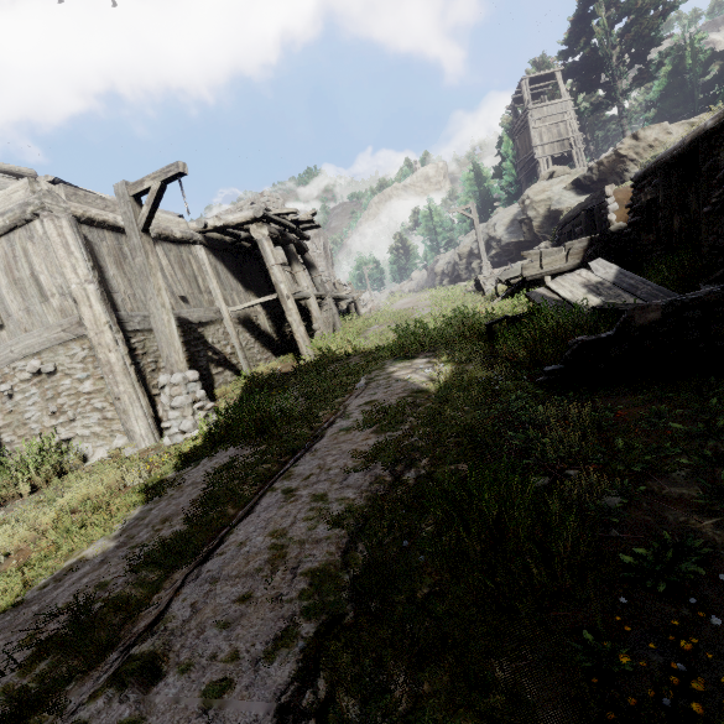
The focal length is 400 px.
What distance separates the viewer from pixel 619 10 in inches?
1176

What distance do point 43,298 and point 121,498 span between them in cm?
540

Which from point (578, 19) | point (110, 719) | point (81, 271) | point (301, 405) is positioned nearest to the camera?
point (110, 719)

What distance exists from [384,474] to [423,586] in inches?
53.2

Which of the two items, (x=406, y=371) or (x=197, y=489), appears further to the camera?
(x=406, y=371)

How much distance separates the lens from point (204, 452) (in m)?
5.54

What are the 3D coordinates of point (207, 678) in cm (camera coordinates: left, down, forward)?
(79, 163, 203)

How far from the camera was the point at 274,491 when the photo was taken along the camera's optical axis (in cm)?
402

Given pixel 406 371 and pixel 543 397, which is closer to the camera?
pixel 543 397

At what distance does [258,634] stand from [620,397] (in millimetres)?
3960

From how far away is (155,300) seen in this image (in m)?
7.22

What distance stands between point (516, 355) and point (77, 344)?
8.17 m

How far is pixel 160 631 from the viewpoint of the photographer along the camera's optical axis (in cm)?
251

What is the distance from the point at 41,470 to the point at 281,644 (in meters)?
7.57

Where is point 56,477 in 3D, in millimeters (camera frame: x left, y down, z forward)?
(5306, 2001, 6850)

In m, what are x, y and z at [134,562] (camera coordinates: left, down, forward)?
(1.95, 1.72, 3.39)

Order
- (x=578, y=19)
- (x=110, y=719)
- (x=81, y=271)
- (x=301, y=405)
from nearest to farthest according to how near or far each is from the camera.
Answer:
(x=110, y=719)
(x=301, y=405)
(x=81, y=271)
(x=578, y=19)

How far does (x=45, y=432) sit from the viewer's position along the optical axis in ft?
24.3

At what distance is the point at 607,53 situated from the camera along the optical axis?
96.3 ft

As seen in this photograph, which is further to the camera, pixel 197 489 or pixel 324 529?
pixel 197 489

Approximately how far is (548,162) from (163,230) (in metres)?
29.2

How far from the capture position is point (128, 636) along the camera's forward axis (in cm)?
256

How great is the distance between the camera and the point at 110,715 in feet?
6.58
